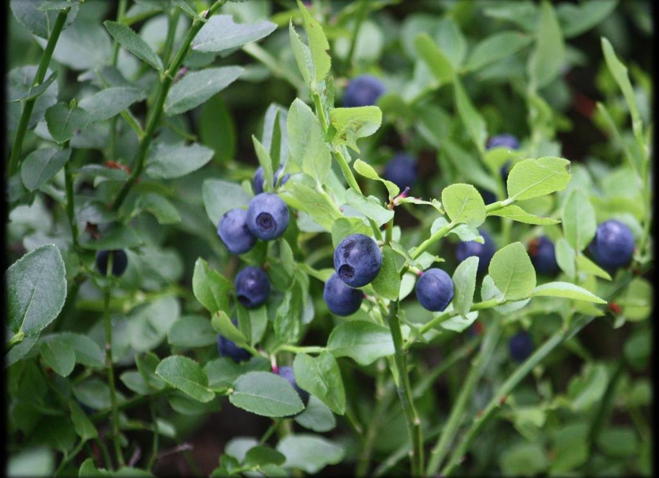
Now find how far the green leaf near [622, 82] is from point [111, 346]. around 4.1 inches
What depth would a depth sensor at the camera report for point [111, 346]? around 8.1 inches
Distance from camera: which is greater, the green leaf near [622, 82] or the blueberry near [357, 260]? the green leaf
In the actual world, the green stem near [111, 367] is how far from the blueberry near [357, 260]? around 2.2 inches
